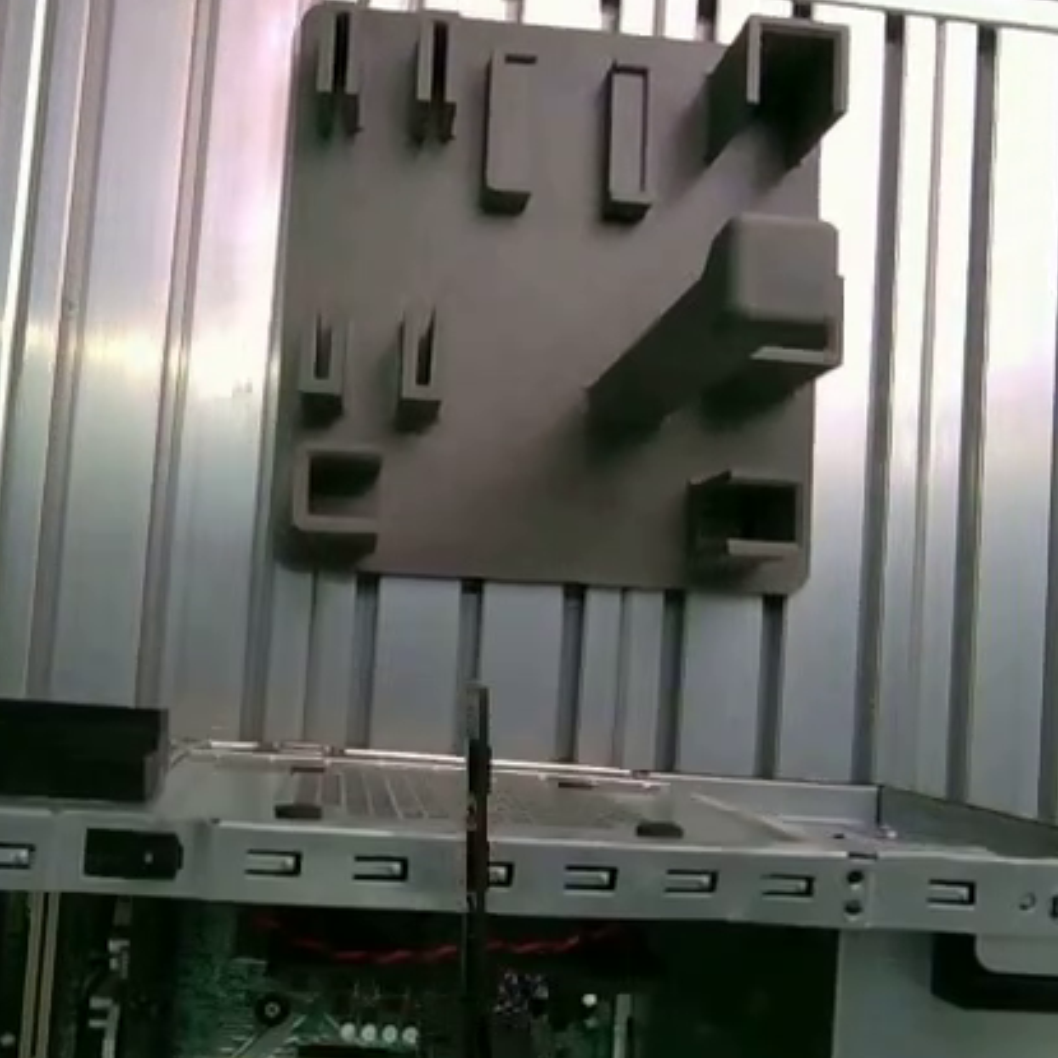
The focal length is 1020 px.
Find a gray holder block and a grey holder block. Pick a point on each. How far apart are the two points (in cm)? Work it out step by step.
Gray holder block: pixel (521, 210), depth ≈ 38.3 cm
Grey holder block: pixel (781, 72), depth ≈ 37.7 cm
Offset across the image ≈ 11.0 cm
Depth offset = 38.3 − 37.7 = 0.6 cm
Total distance = √(offset across the image² + depth offset²) = √(11.0² + 0.6²) = 11.0 cm
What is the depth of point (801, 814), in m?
0.380
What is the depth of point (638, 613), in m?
0.389
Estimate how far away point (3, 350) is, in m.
0.374
